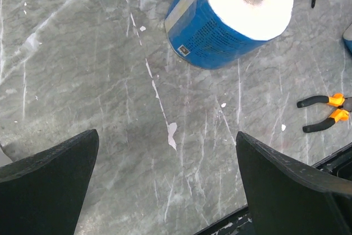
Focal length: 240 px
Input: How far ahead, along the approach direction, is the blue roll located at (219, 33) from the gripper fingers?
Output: ~4.8in
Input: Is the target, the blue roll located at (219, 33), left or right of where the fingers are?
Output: Right
